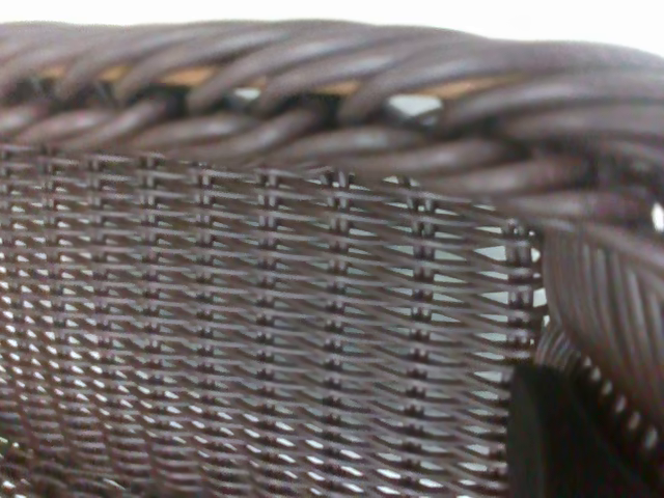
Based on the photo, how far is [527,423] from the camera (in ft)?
0.341

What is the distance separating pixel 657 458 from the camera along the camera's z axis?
10.7 cm

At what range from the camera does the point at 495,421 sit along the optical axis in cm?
19.2

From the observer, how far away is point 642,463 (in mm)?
110

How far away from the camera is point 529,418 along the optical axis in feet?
0.341

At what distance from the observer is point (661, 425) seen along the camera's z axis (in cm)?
10.5
